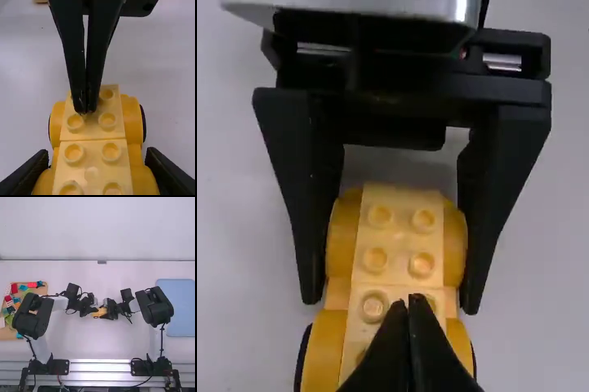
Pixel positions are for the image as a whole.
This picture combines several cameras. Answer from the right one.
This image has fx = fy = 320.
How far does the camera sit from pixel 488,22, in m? 0.258 m
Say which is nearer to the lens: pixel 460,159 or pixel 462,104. pixel 462,104
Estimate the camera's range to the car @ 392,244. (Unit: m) 0.115 m
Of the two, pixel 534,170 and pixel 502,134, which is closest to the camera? pixel 502,134
